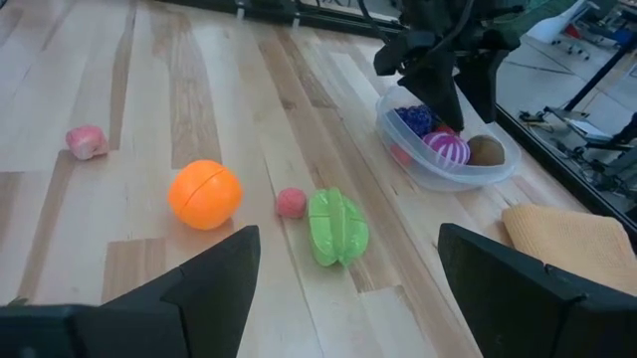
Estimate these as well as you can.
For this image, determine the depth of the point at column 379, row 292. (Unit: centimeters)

approx. 26.1 cm

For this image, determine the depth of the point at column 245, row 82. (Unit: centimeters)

approx. 42.9 cm

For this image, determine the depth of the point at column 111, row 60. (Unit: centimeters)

approx. 38.0 cm

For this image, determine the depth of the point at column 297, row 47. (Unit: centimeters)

approx. 55.6 cm

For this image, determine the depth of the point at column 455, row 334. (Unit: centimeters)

approx. 25.3 cm

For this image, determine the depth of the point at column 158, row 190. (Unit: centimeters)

approx. 26.9 cm

